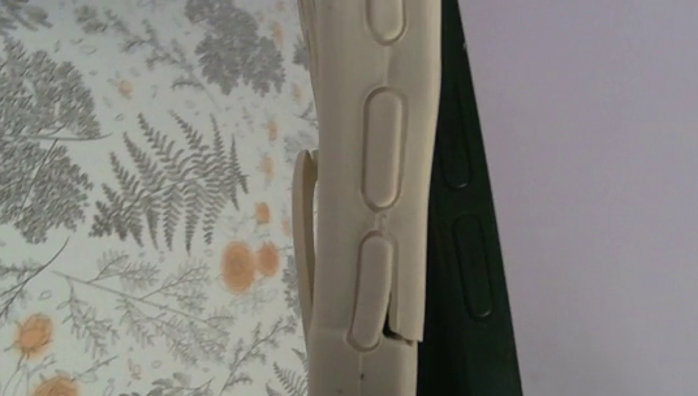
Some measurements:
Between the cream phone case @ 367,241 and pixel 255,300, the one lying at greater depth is pixel 255,300.
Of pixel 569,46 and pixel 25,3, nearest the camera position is pixel 25,3.
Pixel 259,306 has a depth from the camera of 46.2 cm.
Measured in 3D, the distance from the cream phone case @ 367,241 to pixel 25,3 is 32.9 cm.
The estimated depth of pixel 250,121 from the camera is 48.1 cm.
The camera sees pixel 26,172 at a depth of 29.8 cm.
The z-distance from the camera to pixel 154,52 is 39.1 cm.
